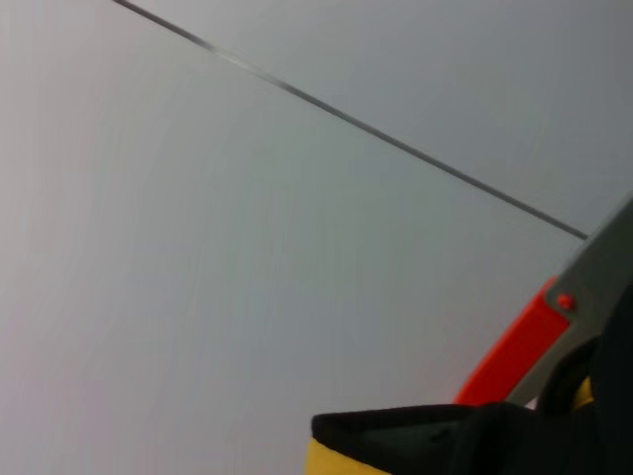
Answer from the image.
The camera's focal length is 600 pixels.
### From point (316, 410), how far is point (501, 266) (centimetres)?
16.4

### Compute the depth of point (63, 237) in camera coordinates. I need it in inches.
18.0

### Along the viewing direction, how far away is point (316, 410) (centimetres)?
43.1

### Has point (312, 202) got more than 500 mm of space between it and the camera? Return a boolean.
False

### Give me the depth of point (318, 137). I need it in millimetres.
431

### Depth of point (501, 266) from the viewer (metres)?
0.413

